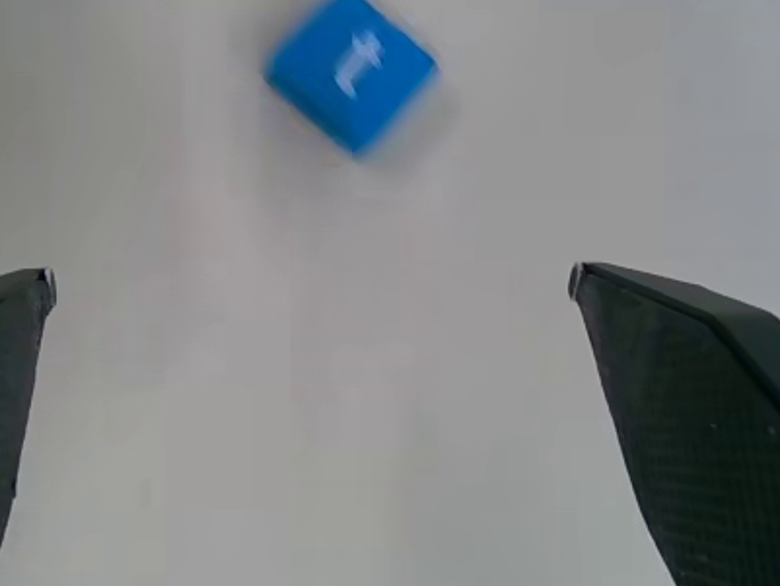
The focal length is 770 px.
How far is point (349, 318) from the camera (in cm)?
17.0
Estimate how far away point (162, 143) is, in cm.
17.7
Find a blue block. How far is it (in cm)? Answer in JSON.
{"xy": [349, 69], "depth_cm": 17.9}
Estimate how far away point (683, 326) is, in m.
0.077
